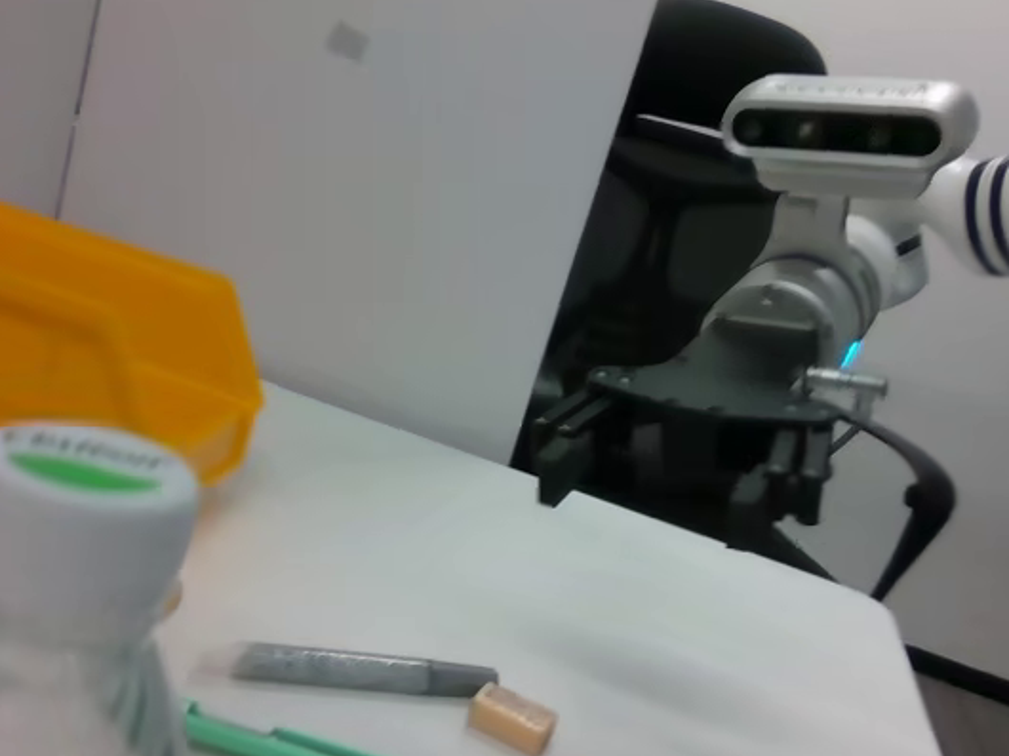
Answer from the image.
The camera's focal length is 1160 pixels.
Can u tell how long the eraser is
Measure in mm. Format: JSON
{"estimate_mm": 33}
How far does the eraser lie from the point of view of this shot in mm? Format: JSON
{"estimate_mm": 466}
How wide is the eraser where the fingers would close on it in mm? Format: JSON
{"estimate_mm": 19}
